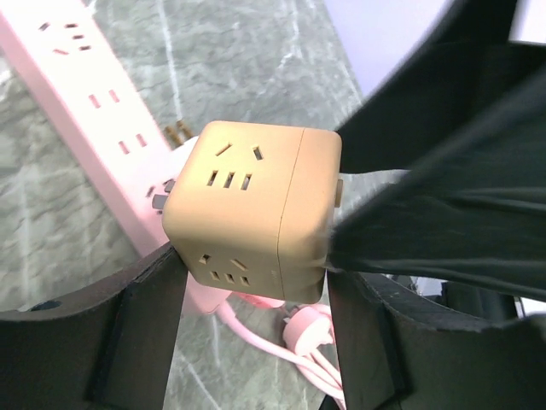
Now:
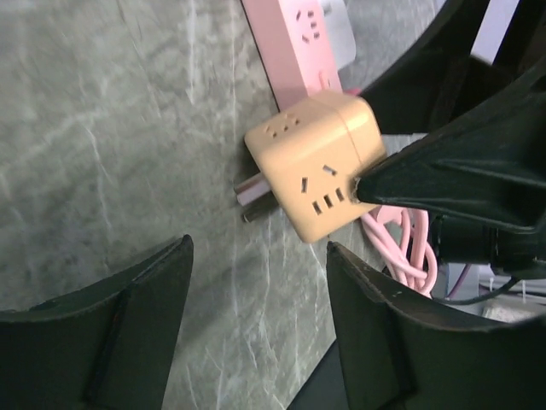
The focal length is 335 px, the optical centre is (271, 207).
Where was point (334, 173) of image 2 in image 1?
moved
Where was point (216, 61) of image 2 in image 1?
[62, 259]
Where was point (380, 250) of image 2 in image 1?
[312, 381]
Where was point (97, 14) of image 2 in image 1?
out of view
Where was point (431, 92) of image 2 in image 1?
hidden
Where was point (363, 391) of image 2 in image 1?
on the gripper
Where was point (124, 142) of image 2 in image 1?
out of view
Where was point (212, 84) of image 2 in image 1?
[58, 286]
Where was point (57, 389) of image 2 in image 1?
on the gripper
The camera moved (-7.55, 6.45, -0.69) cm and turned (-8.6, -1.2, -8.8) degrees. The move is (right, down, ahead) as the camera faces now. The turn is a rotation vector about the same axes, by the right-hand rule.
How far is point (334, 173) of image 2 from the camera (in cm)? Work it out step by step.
In image 1: it moved, so can't triangulate
Estimated depth ≈ 15.7 cm
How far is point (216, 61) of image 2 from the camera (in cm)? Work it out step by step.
In image 1: (62, 259)
Lens distortion: small
Corrected for the turn = (62, 259) rotated by (8.6, 1.2, 8.8) degrees = (71, 177)
Shift in x = 71 - 216 = -145 px
Pixels from centre = 71 - 271 = -200 px
Depth = (focal length × move right - pixels from centre × move ahead) / shift = (335 × (-7.55) - (-200) × (-0.69)) / (-145) = (-2529.25 - 138) / (-145) = -2667.25 / (-145) = 18.4 cm
